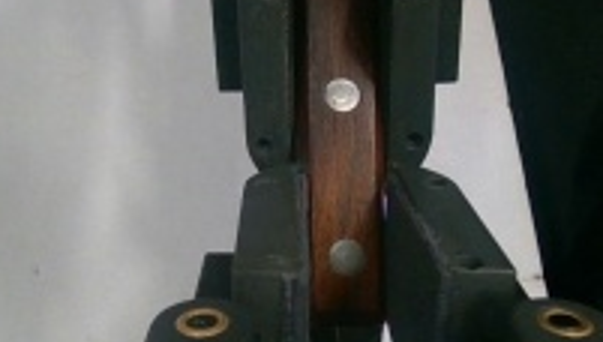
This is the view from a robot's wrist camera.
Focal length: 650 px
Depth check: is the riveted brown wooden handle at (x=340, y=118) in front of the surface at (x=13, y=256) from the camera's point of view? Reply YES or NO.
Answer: YES
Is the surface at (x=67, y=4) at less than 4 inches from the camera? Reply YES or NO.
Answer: NO
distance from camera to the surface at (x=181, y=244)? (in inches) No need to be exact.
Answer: 7 inches
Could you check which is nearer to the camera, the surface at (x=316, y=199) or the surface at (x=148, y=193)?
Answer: the surface at (x=316, y=199)
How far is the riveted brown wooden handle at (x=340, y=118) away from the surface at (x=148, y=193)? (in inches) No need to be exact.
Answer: 4 inches
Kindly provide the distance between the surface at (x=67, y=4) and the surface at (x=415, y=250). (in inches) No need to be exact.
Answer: 6 inches
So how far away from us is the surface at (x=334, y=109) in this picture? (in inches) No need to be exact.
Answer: 4 inches
